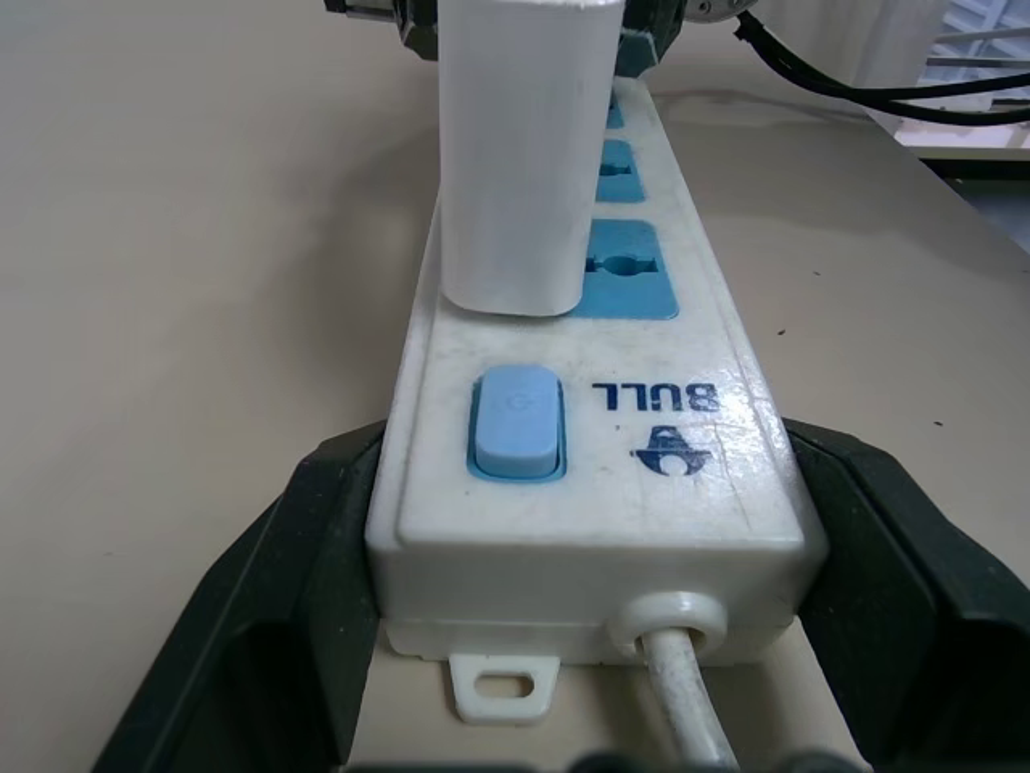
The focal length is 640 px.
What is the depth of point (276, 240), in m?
0.173
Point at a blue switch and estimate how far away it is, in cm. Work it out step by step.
Position in the image: (515, 422)
Edges: (470, 422), (564, 422)
Span in pixels = 564 - 470 = 94 px
True span ≈ 1.2 cm
Distance from the camera = focal length × true span / span in pixels = 640 × 1.2 / 94 = 8.2 cm
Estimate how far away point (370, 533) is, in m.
0.077
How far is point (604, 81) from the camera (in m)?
0.082
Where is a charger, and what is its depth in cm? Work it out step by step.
Position in the image: (519, 153)
Edges: (440, 158), (601, 158)
Span in pixels = 601 - 440 = 161 px
True span ≈ 2.3 cm
Distance from the camera = focal length × true span / span in pixels = 640 × 2.3 / 161 = 9.1 cm
